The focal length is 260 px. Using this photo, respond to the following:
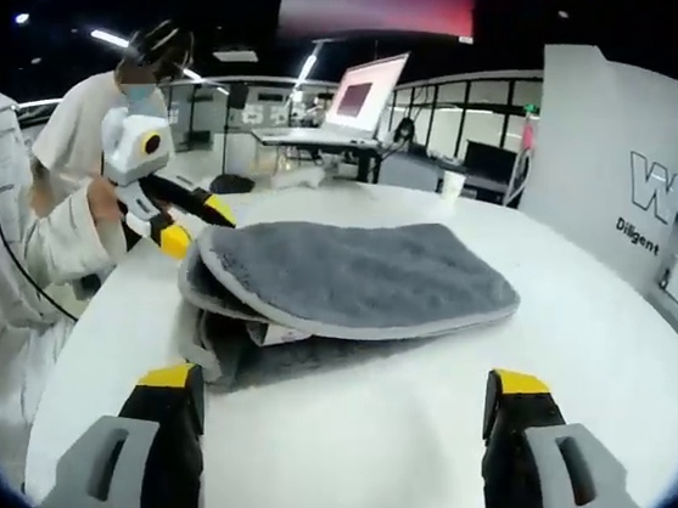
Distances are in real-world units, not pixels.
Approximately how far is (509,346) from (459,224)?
15.29 inches

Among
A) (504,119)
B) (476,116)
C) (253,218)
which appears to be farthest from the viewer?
(476,116)

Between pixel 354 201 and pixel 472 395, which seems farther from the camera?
pixel 354 201

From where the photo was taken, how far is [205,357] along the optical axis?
0.130 metres

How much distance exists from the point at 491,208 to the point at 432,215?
0.425 m

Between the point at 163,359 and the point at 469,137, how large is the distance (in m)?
4.698

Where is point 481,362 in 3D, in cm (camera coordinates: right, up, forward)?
(12.1, -9.3, 18.2)

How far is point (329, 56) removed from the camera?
4192 millimetres

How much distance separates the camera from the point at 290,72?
486.2 cm

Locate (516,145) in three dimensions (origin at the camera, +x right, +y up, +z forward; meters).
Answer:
(2.524, 1.548, 2.791)

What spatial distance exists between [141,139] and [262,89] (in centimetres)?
673.8

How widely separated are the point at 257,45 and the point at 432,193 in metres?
4.987

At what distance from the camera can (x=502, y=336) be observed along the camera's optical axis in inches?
8.44

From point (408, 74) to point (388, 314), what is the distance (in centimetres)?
621.8

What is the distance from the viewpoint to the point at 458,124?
3.878m

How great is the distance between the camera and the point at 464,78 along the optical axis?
330.6 centimetres

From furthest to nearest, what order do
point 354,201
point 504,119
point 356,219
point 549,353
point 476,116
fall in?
1. point 476,116
2. point 504,119
3. point 354,201
4. point 356,219
5. point 549,353

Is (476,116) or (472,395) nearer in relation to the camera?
(472,395)

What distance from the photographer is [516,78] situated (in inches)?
94.94

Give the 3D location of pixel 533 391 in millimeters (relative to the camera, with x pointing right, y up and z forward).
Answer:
(76, -54, 68)

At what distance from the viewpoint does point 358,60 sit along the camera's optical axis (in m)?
4.259

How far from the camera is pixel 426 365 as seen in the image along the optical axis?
17.9 cm

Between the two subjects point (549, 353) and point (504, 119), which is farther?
point (504, 119)
